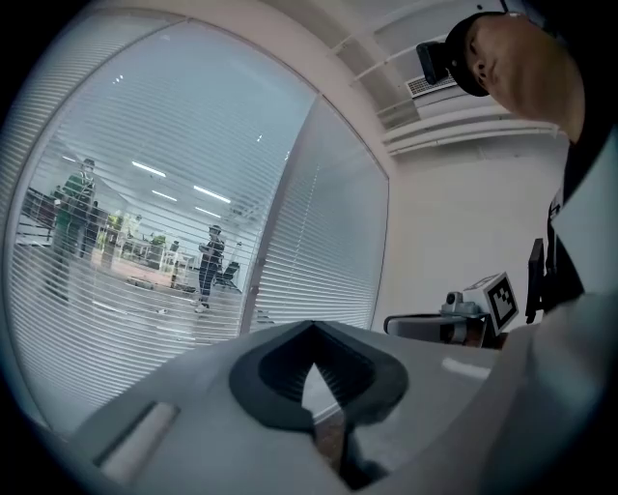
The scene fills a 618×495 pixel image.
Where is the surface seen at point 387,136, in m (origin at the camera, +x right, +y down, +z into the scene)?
(0.953, -1.383, 1.443)

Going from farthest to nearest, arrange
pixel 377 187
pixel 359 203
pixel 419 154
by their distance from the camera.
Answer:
pixel 419 154 > pixel 377 187 > pixel 359 203

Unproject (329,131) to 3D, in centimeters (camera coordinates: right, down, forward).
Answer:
(12.5, -79.3, 83.6)

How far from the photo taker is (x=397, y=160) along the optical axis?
1622 millimetres

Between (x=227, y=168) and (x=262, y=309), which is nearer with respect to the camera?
(x=227, y=168)

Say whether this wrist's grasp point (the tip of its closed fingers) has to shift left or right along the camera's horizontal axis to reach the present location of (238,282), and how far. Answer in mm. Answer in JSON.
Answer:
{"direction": "left", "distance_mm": 271}

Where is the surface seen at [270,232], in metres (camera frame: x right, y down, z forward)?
(-0.159, -0.058, 0.558)

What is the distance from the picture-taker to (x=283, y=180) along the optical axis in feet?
1.966

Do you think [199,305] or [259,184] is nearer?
[199,305]

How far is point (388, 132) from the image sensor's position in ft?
4.662

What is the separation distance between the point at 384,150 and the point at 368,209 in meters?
1.023

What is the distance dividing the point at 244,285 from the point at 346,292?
25.18 inches

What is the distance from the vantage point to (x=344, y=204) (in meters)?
0.903

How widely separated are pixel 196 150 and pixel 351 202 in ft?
2.907

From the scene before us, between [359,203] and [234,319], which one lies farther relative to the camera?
[359,203]

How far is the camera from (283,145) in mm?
602

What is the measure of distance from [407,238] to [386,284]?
49.6 centimetres

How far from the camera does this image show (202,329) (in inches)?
15.32

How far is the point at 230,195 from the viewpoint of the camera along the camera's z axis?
0.467 m

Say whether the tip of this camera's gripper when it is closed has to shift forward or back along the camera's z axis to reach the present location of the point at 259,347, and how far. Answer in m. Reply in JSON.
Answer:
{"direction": "back", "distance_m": 0.054}

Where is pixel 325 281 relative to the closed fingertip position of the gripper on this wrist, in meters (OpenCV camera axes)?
(0.071, 0.135, 0.673)

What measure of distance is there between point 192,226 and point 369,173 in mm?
1320

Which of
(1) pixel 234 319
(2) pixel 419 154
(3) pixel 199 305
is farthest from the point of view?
(2) pixel 419 154

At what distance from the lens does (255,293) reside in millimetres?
518

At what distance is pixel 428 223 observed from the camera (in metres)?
1.186

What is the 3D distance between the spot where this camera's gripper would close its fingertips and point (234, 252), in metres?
0.465

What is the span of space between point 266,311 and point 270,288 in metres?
0.098
